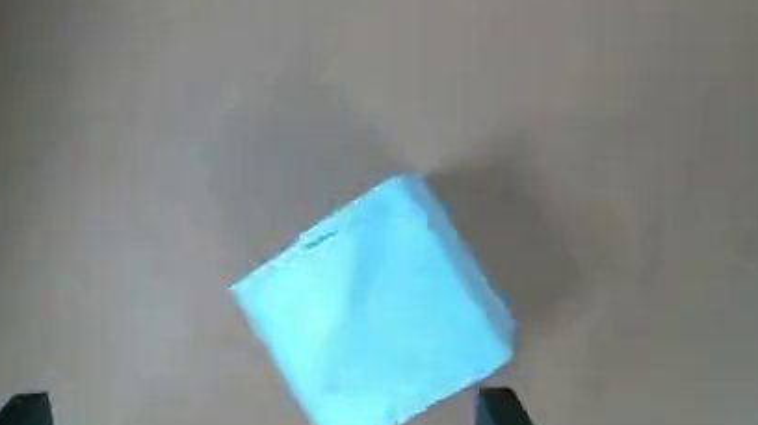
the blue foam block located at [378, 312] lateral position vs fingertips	2.8 centimetres right
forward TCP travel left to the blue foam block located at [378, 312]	5.0 centimetres
